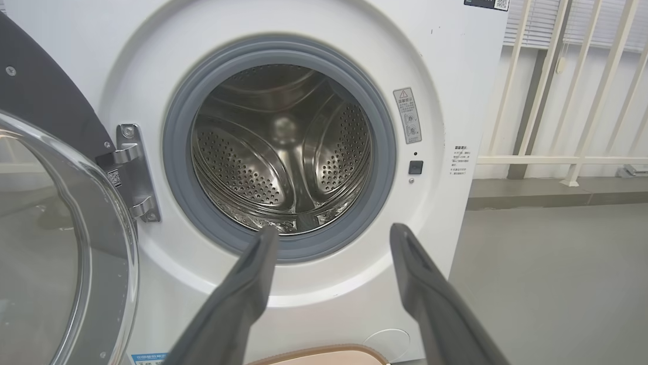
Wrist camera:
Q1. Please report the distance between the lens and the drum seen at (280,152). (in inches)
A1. 28.9in

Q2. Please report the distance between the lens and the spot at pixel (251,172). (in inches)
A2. 28.5in

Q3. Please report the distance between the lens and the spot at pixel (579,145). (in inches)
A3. 54.9in

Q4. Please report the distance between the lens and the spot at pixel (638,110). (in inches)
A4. 52.7in

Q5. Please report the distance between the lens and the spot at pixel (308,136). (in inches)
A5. 27.8in

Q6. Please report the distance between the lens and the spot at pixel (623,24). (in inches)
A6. 43.6in

